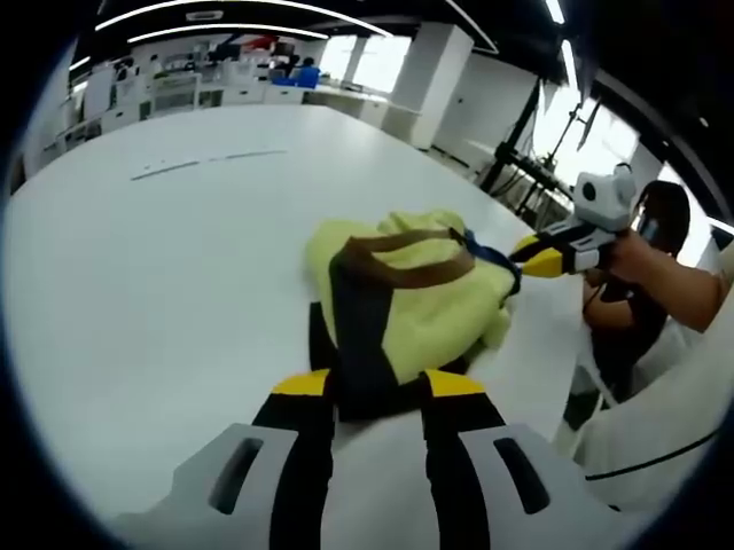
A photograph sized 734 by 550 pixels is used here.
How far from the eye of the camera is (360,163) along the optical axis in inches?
16.92

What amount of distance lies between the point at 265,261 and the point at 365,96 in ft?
10.340

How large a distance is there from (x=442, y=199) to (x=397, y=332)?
324 mm

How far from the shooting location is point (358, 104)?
237.4 cm

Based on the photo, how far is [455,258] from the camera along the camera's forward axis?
0.647 feet

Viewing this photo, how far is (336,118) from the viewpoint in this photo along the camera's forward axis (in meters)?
0.724

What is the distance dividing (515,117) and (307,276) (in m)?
4.698

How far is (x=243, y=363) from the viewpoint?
0.131 m

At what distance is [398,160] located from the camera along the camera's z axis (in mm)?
513

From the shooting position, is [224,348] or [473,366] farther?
[473,366]

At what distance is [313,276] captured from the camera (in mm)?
201

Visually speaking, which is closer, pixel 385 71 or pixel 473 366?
pixel 473 366

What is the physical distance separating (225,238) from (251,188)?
0.104m

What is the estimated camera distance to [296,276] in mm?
195

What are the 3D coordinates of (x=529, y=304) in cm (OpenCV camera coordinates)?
(19.7, 4.3, 26.9)

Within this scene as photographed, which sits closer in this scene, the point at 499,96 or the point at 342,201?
the point at 342,201

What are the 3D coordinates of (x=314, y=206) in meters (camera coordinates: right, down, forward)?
(-0.074, -0.077, 0.276)
